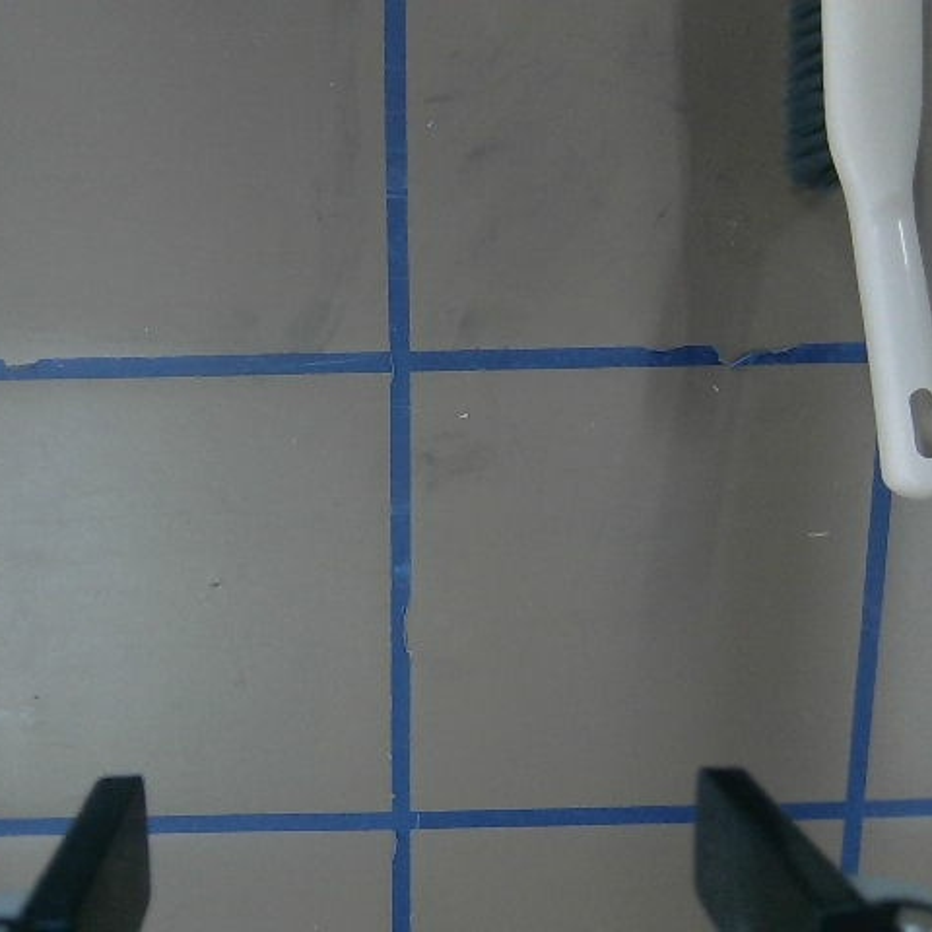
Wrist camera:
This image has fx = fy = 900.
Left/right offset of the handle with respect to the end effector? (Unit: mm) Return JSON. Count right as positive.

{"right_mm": 211}

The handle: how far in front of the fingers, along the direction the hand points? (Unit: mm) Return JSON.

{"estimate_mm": 204}

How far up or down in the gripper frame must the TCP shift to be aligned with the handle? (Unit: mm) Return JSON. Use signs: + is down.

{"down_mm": -69}

